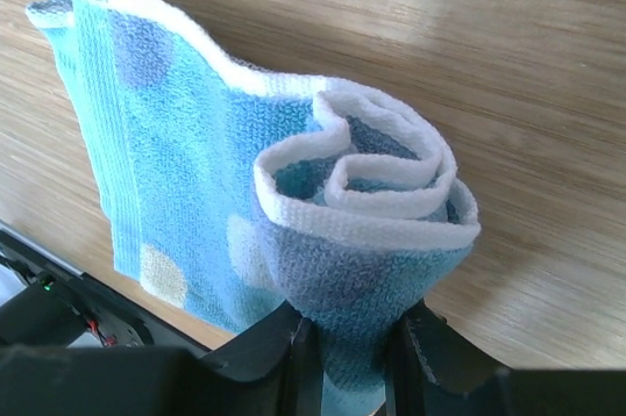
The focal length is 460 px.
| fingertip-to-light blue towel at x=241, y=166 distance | 53 millimetres |
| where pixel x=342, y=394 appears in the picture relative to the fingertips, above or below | below |
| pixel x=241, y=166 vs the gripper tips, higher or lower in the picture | higher |
